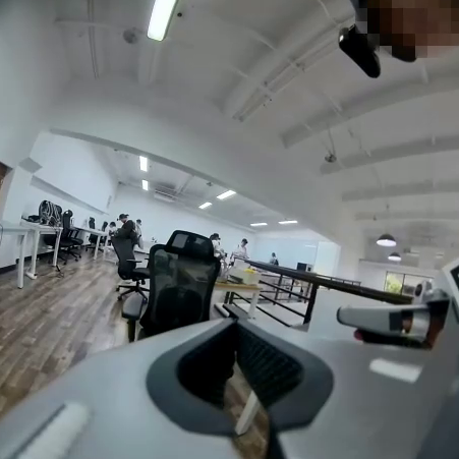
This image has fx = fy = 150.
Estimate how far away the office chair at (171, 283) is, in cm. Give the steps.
Real span ~ 45.5 cm
Endpoints: (149, 281), (213, 289)
Apparent span = sqrt((213 - 149)**2 + (289 - 281)**2) = 64 px
Distance = focal length * real span / apparent span = 150 * 45.5 / 64 = 106.6 cm
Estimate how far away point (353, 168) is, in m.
2.952
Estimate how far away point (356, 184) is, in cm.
345.2
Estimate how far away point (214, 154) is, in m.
2.289
